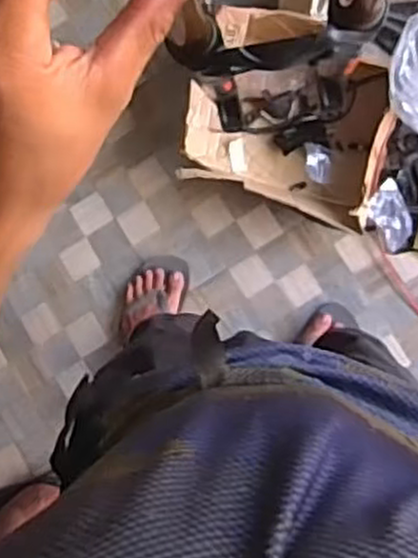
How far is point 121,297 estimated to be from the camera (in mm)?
1490

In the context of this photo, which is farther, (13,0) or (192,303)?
(192,303)

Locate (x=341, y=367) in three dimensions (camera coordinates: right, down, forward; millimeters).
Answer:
(107, 70, 646)

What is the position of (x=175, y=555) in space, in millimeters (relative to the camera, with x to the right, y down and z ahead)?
(-13, 103, 302)

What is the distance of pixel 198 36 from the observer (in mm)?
679

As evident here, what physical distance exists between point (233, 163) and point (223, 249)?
172 millimetres

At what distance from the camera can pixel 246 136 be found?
4.673ft

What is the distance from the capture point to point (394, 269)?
1.46 metres

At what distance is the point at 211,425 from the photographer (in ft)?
1.42

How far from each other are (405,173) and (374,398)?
89.6cm

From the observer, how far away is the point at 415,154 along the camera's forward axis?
1431mm

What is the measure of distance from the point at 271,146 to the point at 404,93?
11.22 inches

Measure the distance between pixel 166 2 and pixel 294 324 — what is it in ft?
4.01

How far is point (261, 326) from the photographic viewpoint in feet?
4.88

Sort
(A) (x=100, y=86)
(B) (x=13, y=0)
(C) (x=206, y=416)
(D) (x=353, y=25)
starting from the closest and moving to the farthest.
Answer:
(B) (x=13, y=0) → (A) (x=100, y=86) → (C) (x=206, y=416) → (D) (x=353, y=25)

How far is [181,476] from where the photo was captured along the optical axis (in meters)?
0.37

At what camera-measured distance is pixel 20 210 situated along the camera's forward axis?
30.3 cm

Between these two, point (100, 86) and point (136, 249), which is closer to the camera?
point (100, 86)

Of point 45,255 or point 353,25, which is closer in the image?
point 353,25

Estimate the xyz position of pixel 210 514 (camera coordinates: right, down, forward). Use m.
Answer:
(0.000, 0.098, 0.337)

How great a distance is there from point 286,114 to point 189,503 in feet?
3.78

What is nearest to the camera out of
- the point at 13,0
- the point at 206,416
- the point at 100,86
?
the point at 13,0

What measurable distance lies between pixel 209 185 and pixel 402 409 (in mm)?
933
